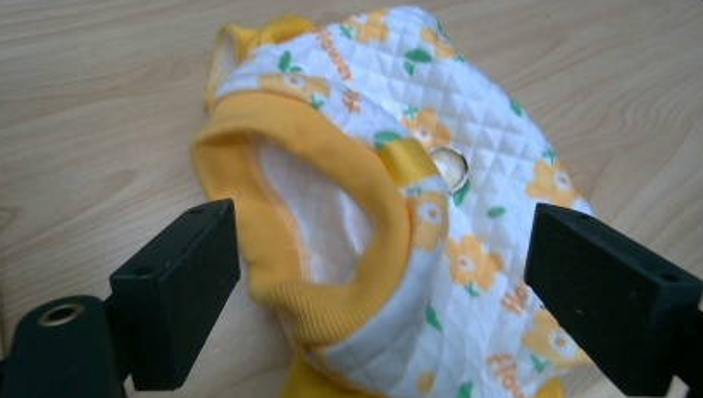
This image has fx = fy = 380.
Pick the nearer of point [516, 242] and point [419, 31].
Point [516, 242] is closest.
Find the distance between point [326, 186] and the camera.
Roughly 156 millimeters.
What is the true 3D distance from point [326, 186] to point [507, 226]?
I'd say 82 millimeters.
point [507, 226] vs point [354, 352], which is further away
Point [507, 226] is the farther one.
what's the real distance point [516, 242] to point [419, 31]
116 millimeters or so.
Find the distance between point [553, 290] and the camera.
85 millimeters.
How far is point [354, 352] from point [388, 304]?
Somewhere around 18 millimeters.
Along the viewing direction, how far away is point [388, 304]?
Estimated at 116 millimeters.
